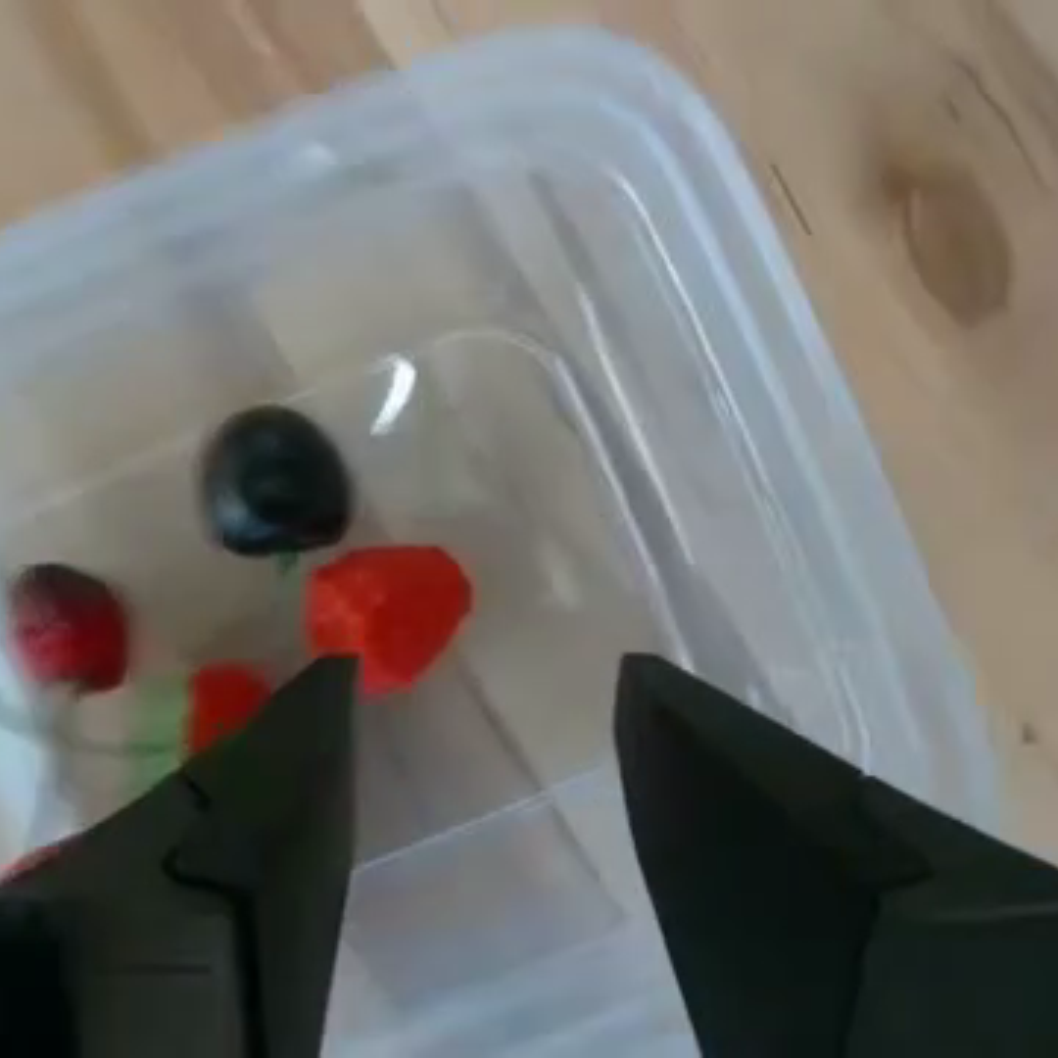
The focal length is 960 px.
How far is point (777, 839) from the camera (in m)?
0.07
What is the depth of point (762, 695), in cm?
16.5
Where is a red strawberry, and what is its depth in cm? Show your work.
Pixel: (63, 603)
Opposite edges: (69, 568), (69, 683)
Span in pixels = 683 - 568 = 115 px
Actual span: about 2.0 cm
Depth = focal length * actual span / span in pixels = 960 * 2.0 / 115 = 16.7 cm
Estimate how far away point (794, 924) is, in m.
0.07
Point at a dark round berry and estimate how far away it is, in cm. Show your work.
Pixel: (277, 486)
Opposite edges: (276, 407), (276, 553)
Span in pixels = 553 - 407 = 146 px
Actual span: about 2.5 cm
Depth = focal length * actual span / span in pixels = 960 * 2.5 / 146 = 16.4 cm
